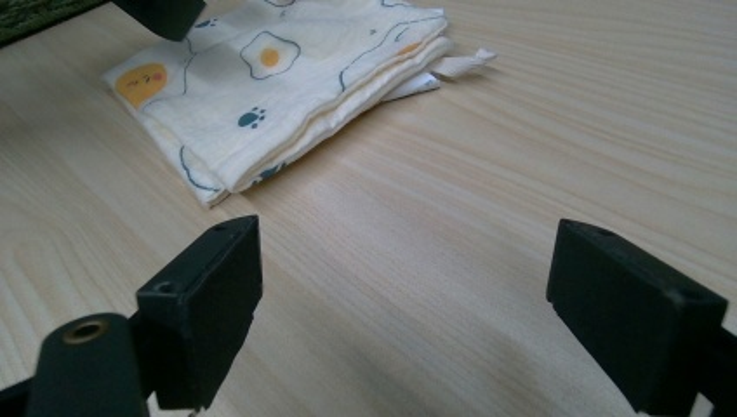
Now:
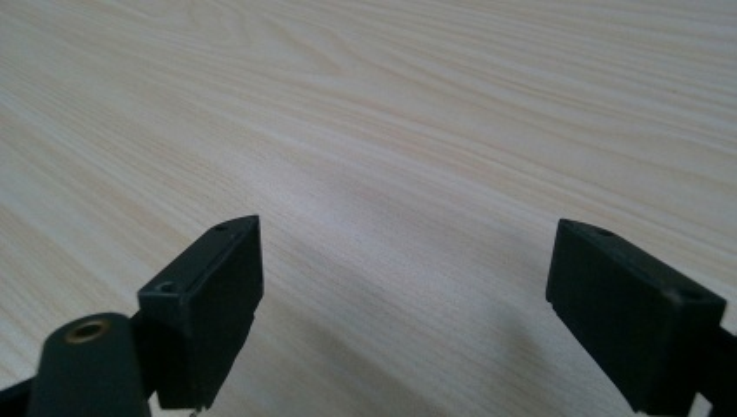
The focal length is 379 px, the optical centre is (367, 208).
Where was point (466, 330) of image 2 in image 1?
[542, 383]
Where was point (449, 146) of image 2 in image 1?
[526, 191]
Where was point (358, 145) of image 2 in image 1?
[436, 183]
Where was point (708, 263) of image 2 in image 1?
out of view
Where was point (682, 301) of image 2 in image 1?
on the gripper
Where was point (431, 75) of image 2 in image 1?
[509, 117]
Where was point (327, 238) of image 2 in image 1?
[404, 274]
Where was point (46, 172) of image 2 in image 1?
[150, 187]
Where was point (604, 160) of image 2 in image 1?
[692, 218]
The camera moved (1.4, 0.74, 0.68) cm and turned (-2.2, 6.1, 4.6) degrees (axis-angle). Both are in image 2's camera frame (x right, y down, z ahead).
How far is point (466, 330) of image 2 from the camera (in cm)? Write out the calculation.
In image 1: (542, 383)
Lens distortion: small
Corrected for the turn = (542, 383) rotated by (2.2, -6.1, -4.6) degrees = (505, 347)
Disparity in x = 505 − 466 = 39 px
Pixels from centre = 505 − 367 = 138 px
Depth = (focal length × move right − pixels from centre × move ahead) ÷ disparity = (379 × 1.4 − 138 × 0.68) ÷ 39 = (530.6 − 93.84) ÷ 39 = 436.76 ÷ 39 = 11.2 cm
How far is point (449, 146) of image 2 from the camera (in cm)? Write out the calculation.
In image 1: (526, 191)
Lens distortion: small
Corrected for the turn = (526, 191) rotated by (2.2, -6.1, -4.6) degrees = (478, 167)
Disparity in x = 478 − 449 = 29 px
Pixels from centre = 478 − 367 = 111 px
Depth = (focal length × move right − pixels from centre × move ahead) ÷ disparity = (379 × 1.4 − 111 × 0.68) ÷ 29 = (530.6 − 75.48) ÷ 29 = 455.12 ÷ 29 = 15.7 cm
